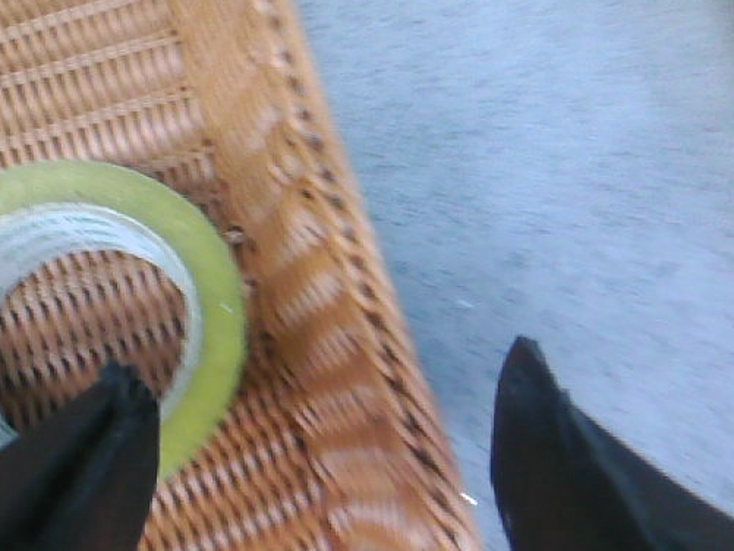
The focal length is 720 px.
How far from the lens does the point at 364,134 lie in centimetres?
31.4

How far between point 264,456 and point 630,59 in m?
0.241

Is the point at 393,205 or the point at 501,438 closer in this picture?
the point at 501,438

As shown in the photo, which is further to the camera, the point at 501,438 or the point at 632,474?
the point at 501,438

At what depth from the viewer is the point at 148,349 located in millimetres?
271

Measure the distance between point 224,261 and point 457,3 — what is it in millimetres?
180

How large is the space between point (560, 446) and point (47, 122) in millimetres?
257

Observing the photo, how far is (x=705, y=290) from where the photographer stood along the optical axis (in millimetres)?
318

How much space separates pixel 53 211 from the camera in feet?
0.745

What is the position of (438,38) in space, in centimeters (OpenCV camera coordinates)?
(3.3, -10.8, 32.8)

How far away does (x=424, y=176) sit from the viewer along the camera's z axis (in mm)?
314

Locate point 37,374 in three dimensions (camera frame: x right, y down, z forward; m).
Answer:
(-0.122, 0.037, 0.265)

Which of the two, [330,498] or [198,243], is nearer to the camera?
[198,243]

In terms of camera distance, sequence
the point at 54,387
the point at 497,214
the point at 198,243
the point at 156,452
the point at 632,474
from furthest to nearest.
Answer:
the point at 497,214
the point at 54,387
the point at 198,243
the point at 156,452
the point at 632,474

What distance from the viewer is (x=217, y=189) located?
0.285m

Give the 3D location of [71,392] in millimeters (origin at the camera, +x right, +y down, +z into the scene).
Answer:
(-109, 43, 264)

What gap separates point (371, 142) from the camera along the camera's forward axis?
314mm

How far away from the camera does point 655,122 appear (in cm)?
33.1

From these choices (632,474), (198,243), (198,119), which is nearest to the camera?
(632,474)

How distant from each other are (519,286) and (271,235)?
0.366 feet

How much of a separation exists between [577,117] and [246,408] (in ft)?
0.636

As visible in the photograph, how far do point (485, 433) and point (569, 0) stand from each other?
202 mm

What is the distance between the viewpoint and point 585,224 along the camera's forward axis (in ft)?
1.042
